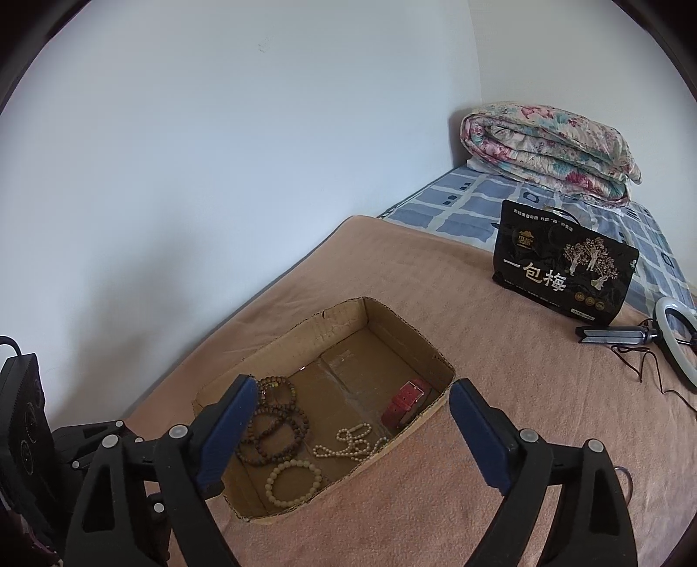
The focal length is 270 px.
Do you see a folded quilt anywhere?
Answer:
yep
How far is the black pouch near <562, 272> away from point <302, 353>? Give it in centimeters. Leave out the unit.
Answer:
39.6
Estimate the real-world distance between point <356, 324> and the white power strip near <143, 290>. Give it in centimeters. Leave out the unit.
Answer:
white power strip not visible
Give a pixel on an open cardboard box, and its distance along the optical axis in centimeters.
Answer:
<439, 361>, 26.4 centimetres
